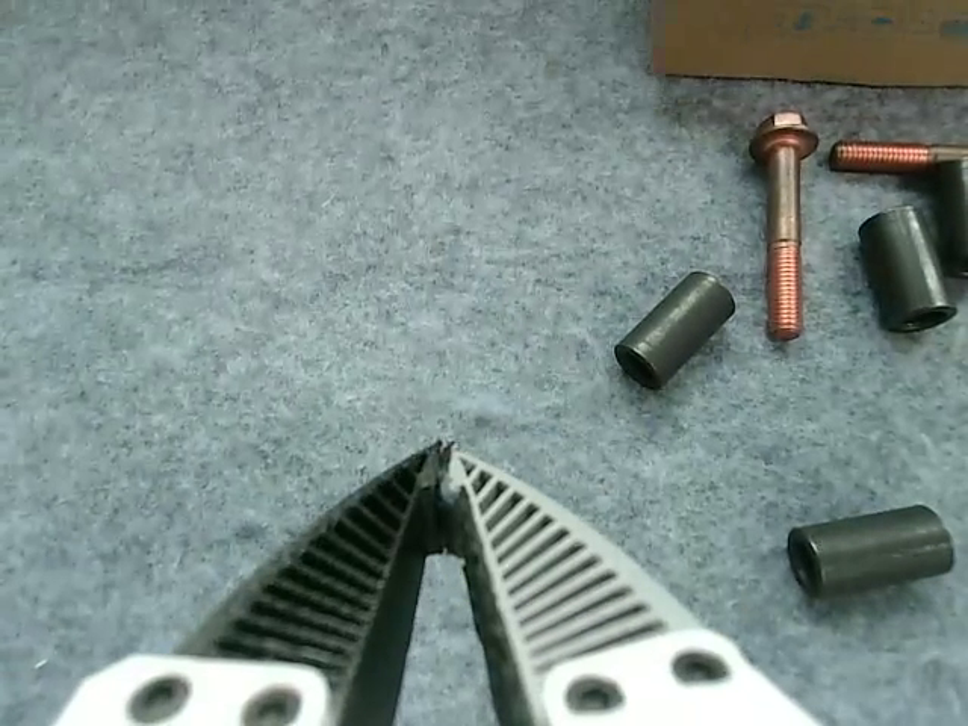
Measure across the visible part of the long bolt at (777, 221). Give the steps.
True size ~ 7.5 cm
Edge pixels: (768, 337), (786, 112)
Size in pixels = sqrt((786 - 768)**2 + (337 - 112)**2) = 226 px
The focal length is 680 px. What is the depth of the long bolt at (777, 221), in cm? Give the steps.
Distance = focal length * true size / size in pixels = 680 * 7.5 / 226 = 22.6 cm
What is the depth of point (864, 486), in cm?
19.0
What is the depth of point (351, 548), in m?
0.101
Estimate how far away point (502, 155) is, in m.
0.241
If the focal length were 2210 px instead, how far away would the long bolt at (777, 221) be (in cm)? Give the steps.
Distance = focal length * true size / size in pixels = 2210 * 7.5 / 226 = 73.3 cm
